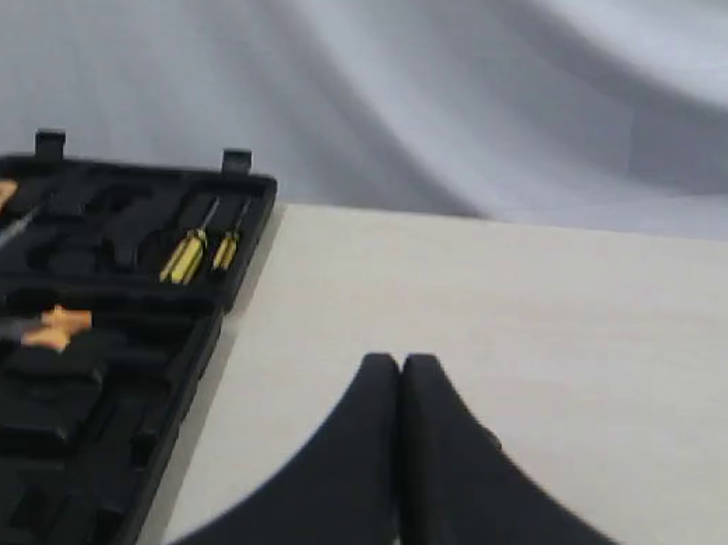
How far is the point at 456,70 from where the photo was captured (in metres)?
1.077

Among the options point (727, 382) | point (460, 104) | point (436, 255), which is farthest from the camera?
point (460, 104)

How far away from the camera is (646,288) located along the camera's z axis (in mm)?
595

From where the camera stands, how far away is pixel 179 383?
41.3 cm

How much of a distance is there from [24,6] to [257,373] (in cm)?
88.2

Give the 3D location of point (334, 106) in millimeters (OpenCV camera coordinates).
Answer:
(-48, -272, 1116)

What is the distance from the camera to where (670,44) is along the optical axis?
1036mm

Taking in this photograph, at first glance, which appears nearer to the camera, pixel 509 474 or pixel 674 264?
pixel 509 474

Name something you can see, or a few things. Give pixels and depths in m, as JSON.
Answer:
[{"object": "toolbox", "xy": [203, 344], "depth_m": 0.450}]

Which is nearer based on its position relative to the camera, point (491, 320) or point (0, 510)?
point (0, 510)

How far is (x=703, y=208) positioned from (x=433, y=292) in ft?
2.602

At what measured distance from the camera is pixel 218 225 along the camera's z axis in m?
0.614

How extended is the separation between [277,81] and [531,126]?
422 millimetres

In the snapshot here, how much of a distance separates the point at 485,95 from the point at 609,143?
22.3 centimetres

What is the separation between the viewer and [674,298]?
0.580 meters

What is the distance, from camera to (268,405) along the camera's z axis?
439mm

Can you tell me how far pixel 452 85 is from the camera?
1.090 m

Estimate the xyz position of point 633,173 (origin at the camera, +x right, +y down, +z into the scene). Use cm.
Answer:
(45.3, -16.5, 114.1)
